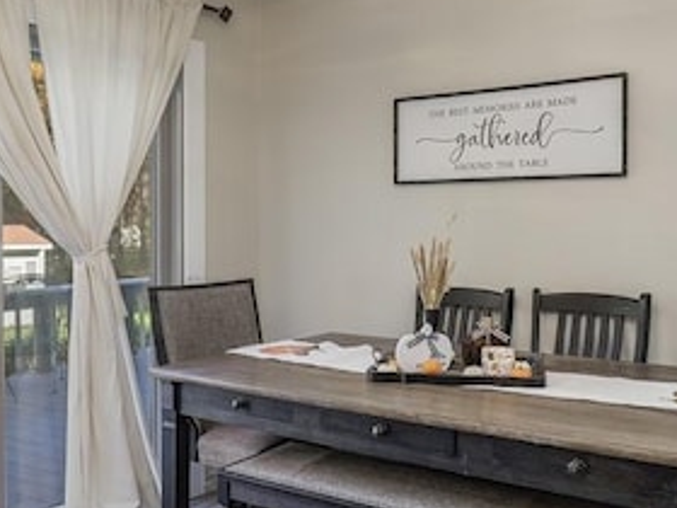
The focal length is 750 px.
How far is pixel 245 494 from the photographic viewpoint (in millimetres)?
2385

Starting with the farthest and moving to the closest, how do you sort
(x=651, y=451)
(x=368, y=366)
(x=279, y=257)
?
1. (x=279, y=257)
2. (x=368, y=366)
3. (x=651, y=451)

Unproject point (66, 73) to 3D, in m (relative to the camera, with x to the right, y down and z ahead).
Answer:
(-1.04, -0.70, 2.83)

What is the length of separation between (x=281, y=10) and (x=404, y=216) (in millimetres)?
1295

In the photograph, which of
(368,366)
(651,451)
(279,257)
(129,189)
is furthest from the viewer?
(279,257)

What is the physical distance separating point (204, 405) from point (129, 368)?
0.77 meters

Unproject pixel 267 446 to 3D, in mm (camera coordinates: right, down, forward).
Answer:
(-241, 645, 2597)

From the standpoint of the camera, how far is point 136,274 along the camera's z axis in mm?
3379

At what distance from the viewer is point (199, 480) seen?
3.57m

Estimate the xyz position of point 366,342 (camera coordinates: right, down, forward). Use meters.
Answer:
(0.12, 0.36, 3.12)

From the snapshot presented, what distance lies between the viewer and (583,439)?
68.4 inches

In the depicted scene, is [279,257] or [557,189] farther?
[279,257]

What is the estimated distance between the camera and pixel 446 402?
208cm

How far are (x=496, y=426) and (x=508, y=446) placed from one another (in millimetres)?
80

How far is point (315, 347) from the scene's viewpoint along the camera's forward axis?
2.96 meters

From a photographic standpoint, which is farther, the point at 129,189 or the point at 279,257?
the point at 279,257

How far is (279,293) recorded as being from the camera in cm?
386

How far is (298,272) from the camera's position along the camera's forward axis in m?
3.78

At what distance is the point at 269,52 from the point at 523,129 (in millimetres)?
1480

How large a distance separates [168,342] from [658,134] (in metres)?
2.01

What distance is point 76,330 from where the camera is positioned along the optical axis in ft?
9.54

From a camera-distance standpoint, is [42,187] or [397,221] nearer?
[42,187]

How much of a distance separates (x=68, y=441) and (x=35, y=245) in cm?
76
